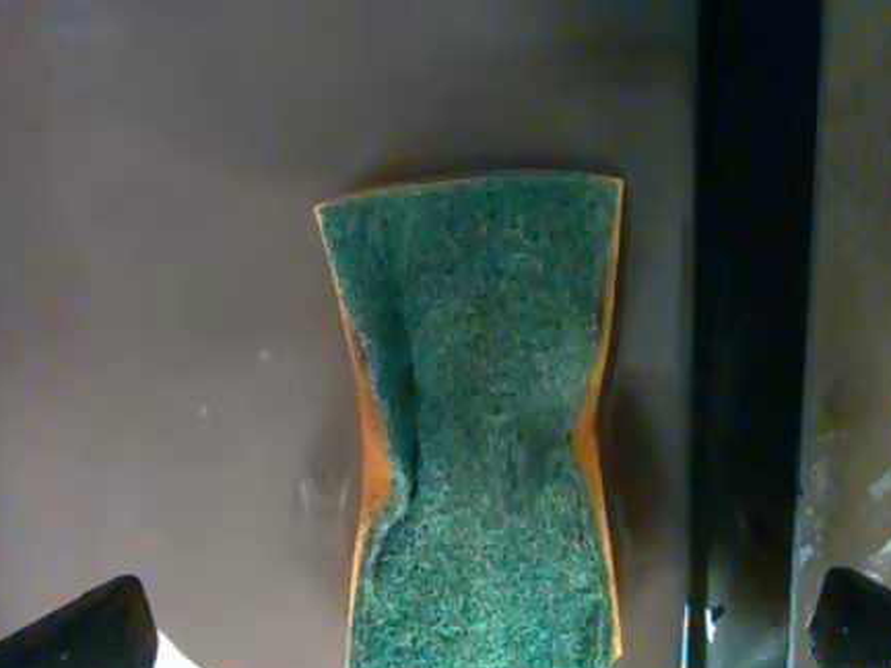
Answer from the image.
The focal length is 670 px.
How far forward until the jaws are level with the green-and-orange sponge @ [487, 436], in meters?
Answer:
0.035 metres.
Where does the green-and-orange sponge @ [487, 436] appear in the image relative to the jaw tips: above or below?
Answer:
Above.
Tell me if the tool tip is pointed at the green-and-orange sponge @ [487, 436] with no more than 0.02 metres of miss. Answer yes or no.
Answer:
Yes.
